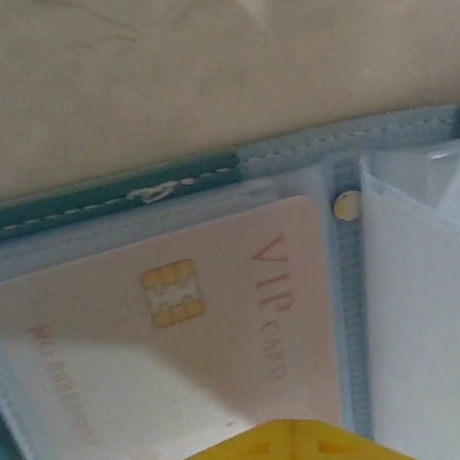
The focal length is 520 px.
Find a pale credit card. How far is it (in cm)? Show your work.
Location: (157, 346)
Opposite edges: (5, 412), (331, 318)
Apparent size = √((331 − 5)² + (412 − 318)²) = 339 px
Real size ≈ 6.1 cm
Depth = focal length × real size ÷ apparent size = 520 × 6.1 ÷ 339 = 9.4 cm
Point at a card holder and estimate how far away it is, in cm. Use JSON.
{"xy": [444, 160], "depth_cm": 9.4}
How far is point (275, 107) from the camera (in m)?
0.089
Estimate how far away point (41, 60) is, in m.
0.072
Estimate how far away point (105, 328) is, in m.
0.087
